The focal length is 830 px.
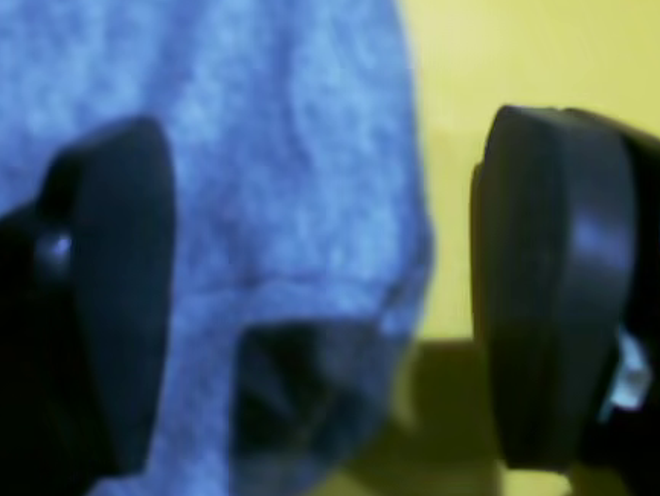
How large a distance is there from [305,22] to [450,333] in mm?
52

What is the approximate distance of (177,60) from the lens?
0.119 meters

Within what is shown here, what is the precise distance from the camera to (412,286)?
0.403 ft

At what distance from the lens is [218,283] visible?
115 mm

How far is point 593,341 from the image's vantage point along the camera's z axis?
0.265 feet

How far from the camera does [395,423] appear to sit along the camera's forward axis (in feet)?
0.402

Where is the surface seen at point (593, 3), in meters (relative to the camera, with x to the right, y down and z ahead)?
(0.043, -0.040, 0.134)

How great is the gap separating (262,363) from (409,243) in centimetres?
2.8

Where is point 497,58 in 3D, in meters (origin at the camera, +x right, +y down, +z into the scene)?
(0.027, -0.030, 0.132)

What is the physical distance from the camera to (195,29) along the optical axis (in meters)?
0.120

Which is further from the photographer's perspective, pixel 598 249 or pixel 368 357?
pixel 368 357

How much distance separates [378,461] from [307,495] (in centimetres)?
1.1

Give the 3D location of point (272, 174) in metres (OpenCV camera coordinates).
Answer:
(-0.008, -0.010, 0.119)

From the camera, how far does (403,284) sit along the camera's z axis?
122 mm

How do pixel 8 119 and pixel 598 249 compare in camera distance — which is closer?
pixel 598 249

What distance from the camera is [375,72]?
124 mm

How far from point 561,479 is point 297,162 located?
60 millimetres

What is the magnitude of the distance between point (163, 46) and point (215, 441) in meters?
0.056

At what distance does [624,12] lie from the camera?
134 millimetres
